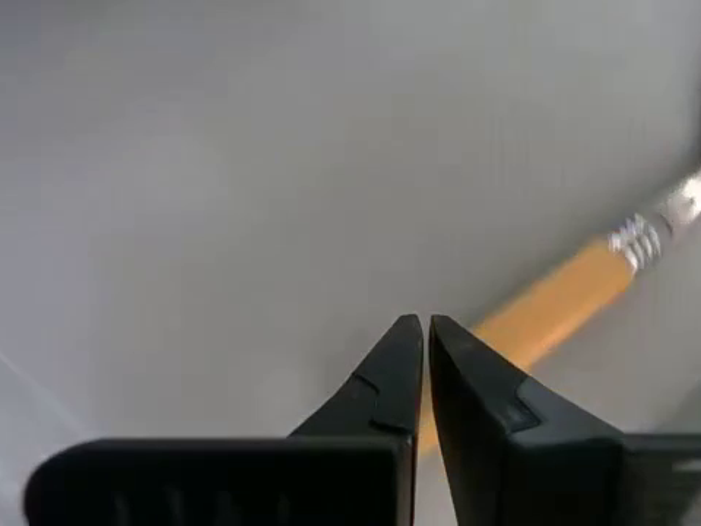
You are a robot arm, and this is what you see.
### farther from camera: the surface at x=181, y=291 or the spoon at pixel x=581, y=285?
The surface at x=181, y=291

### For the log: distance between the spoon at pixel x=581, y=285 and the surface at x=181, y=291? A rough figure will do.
About 10 centimetres

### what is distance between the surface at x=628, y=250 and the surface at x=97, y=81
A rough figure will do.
About 14 centimetres

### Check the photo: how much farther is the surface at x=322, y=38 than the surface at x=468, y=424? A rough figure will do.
About 5 centimetres

